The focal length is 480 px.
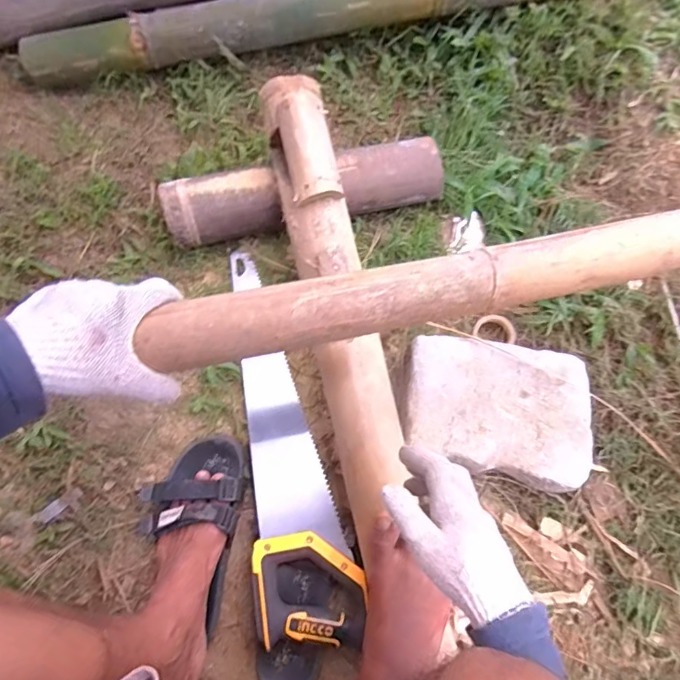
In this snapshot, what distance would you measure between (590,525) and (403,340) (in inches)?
14.51

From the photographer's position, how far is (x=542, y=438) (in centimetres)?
63.4

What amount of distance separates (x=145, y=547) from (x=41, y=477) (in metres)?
0.183

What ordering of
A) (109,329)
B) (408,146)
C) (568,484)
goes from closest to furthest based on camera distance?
1. (109,329)
2. (568,484)
3. (408,146)

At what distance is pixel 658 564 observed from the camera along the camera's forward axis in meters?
0.641

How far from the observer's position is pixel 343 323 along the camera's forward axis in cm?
43.4

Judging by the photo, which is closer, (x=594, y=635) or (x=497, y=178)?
(x=594, y=635)

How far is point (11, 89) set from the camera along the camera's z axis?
85.7 centimetres

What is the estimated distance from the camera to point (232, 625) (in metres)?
0.634

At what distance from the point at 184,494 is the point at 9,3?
0.868m

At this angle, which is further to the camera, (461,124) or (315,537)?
(461,124)

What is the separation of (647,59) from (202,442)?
0.967 metres

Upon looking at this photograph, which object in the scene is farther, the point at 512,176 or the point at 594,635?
the point at 512,176

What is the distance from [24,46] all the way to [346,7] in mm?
538

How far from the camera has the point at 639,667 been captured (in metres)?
0.618

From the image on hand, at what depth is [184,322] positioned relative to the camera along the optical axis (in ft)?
1.368

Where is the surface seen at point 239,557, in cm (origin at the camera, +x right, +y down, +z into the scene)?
(-13.8, 30.0, 65.7)

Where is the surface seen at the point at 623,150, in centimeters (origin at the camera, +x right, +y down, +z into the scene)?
(47.0, -31.5, 79.0)

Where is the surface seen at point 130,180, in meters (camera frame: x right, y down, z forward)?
(-0.362, -0.274, 0.821)

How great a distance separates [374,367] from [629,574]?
0.449m

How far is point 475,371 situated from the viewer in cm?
65.8

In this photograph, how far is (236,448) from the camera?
2.215 ft

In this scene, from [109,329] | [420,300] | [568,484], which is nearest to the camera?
[109,329]
